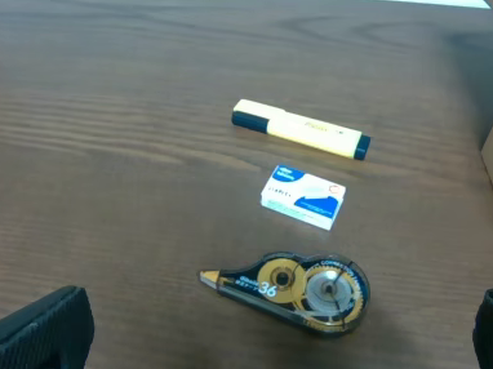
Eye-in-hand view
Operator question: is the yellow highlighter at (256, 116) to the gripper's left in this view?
yes

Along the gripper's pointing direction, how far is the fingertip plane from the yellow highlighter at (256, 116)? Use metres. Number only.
0.261

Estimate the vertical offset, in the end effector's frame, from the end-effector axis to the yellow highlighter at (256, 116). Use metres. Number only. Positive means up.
-0.047

